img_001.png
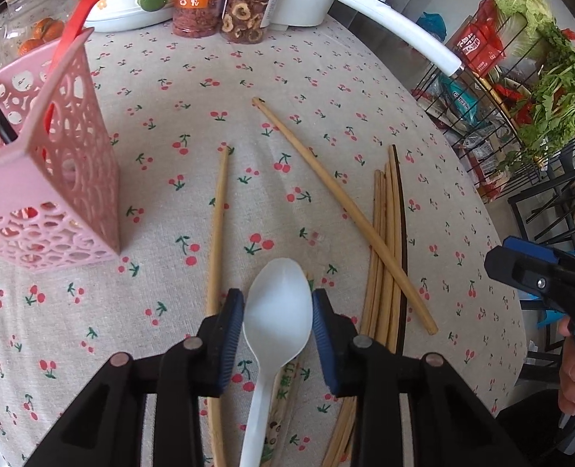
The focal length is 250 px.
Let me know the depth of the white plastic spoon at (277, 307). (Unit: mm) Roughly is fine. 131
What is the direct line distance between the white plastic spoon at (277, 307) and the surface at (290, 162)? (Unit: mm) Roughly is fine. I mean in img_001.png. 103
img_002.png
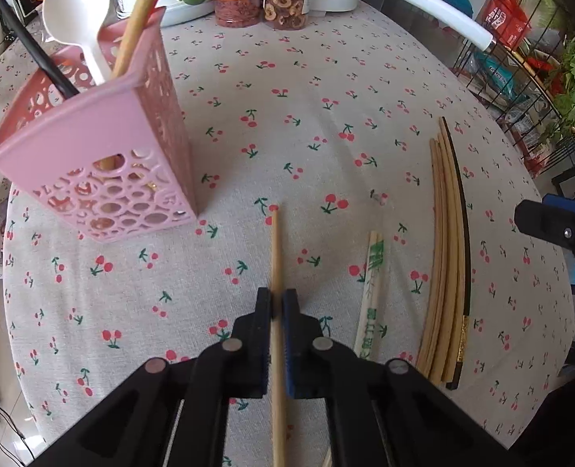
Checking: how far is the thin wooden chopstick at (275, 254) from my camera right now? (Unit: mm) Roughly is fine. 134
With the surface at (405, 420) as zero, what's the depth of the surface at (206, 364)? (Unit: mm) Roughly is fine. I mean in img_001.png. -53
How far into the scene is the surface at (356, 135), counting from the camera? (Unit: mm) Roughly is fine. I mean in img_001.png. 217
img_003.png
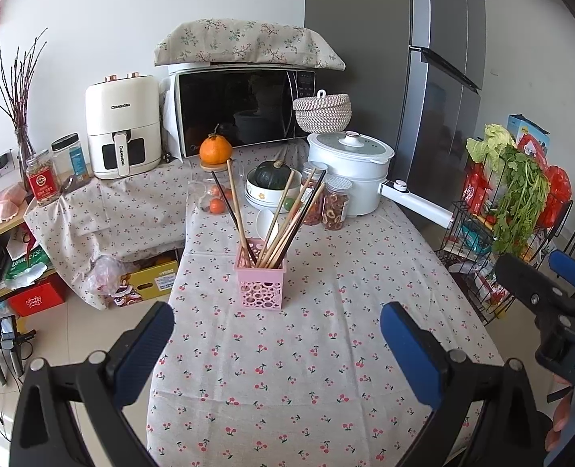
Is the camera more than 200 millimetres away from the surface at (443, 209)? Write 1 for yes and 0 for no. 1
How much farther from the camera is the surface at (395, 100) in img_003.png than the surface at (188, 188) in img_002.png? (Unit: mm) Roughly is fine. 554
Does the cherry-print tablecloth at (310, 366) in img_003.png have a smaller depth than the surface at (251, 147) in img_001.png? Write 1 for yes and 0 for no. 0
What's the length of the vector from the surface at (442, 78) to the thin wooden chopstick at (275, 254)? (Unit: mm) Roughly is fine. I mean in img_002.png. 340
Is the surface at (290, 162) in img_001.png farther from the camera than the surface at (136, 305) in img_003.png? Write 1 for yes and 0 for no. 0
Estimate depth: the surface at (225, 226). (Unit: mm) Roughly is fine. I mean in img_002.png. 138
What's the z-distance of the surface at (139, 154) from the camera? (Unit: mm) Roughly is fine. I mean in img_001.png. 140
